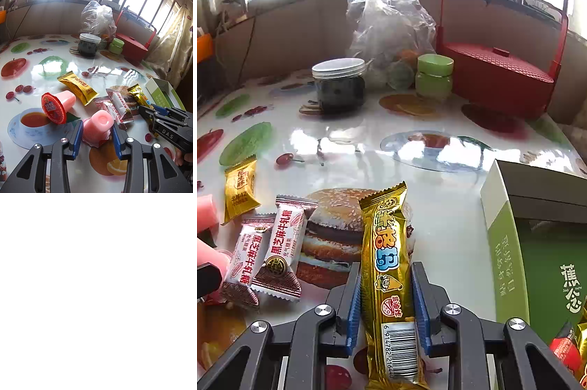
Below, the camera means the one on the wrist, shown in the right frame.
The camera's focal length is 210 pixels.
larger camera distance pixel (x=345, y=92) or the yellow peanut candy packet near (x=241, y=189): pixel (x=345, y=92)
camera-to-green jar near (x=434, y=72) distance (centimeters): 25
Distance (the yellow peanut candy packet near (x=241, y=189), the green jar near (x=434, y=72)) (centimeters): 26
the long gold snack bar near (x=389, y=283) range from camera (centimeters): 10
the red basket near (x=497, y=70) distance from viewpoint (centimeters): 24
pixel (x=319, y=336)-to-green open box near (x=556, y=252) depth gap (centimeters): 7
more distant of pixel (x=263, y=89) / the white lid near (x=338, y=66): pixel (x=263, y=89)
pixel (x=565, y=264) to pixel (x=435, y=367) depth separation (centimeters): 3
